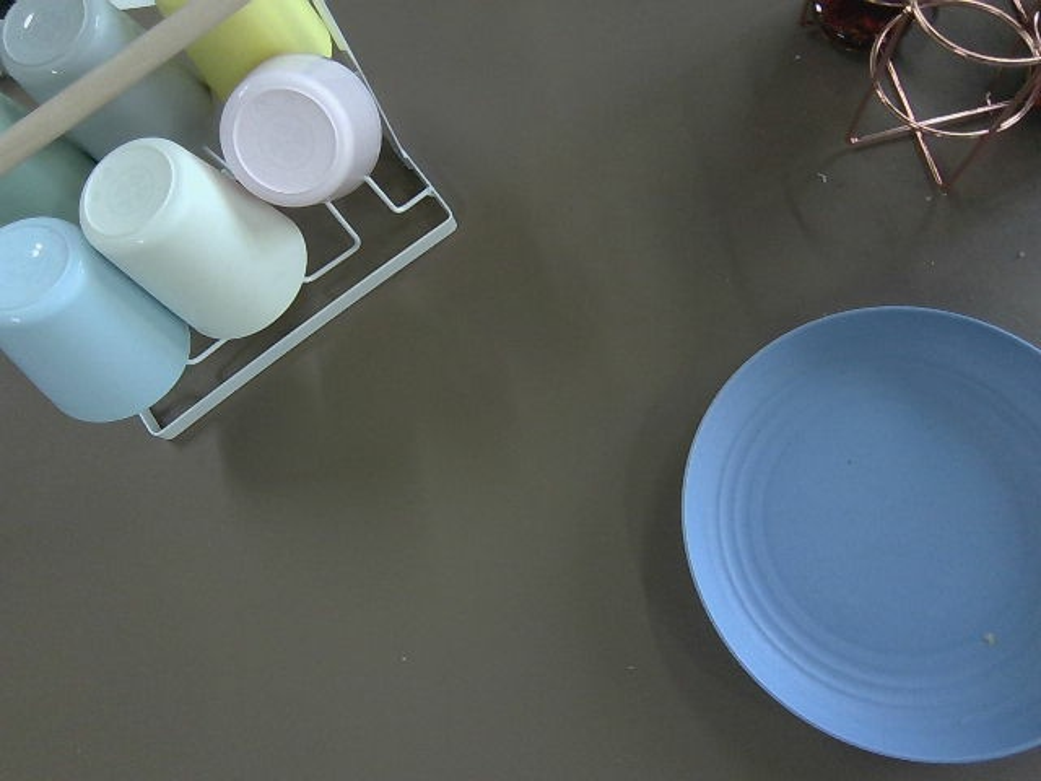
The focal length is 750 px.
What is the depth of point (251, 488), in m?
0.460
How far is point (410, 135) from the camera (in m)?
0.506
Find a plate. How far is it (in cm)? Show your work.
Position in the image: (879, 539)
Edge pixels: (861, 309), (861, 747)
Apparent span = 747 - 309 = 438 px
Real span ≈ 22.1 cm
Distance = focal length · real span / apparent span = 750 · 22.1 / 438 = 37.8 cm
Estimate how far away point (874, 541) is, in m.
0.401
